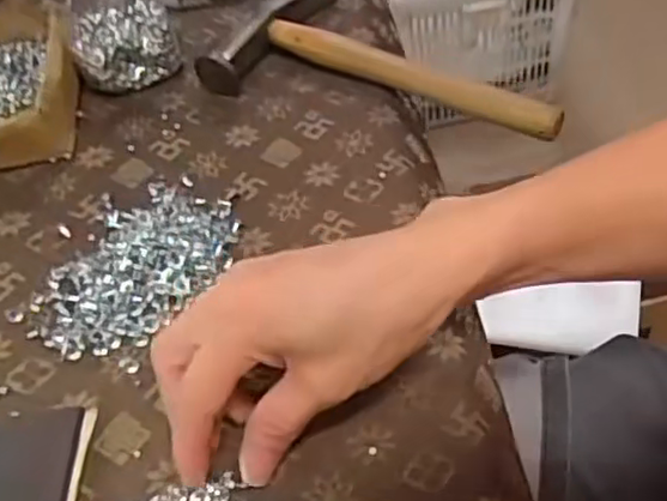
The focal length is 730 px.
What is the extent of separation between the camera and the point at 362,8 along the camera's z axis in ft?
1.89

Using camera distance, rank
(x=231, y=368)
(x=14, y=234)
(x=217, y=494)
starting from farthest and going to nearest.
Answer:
1. (x=14, y=234)
2. (x=217, y=494)
3. (x=231, y=368)

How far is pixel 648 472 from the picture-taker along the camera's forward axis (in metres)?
0.43

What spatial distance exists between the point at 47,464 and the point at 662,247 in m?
0.31

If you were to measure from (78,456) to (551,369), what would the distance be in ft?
0.98

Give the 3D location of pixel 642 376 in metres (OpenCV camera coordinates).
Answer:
(0.212, 0.087, 0.468)

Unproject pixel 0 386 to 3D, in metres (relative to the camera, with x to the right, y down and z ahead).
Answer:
(-0.164, 0.070, 0.405)

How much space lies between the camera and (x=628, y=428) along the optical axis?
43.9 centimetres

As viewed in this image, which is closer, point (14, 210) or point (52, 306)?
point (52, 306)

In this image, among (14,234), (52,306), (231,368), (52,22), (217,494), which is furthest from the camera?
(52,22)

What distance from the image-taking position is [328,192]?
18.01 inches

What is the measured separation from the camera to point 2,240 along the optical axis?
1.562ft

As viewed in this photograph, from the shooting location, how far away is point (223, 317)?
305 millimetres

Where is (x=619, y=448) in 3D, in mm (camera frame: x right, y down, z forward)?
(183, 127, 435)

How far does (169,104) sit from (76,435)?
0.25 metres

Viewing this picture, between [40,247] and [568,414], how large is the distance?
336mm

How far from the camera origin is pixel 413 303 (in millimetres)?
308

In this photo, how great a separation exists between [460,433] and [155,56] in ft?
1.13

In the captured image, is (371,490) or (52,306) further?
(52,306)

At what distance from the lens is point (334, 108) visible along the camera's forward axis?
20.04 inches

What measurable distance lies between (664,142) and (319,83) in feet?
0.87

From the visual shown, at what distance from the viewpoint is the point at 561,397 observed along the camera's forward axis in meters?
0.46
